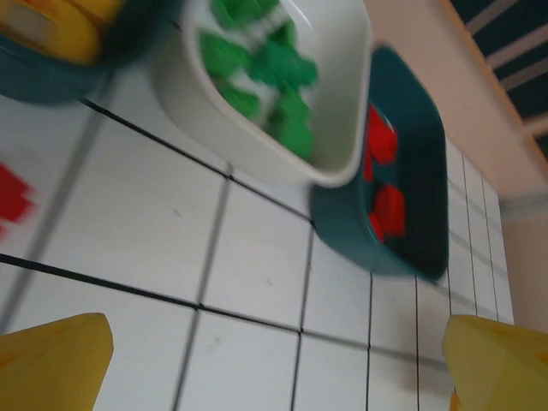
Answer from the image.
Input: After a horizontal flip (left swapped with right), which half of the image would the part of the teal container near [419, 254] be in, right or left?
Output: left
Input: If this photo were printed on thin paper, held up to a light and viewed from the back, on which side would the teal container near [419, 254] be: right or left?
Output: left
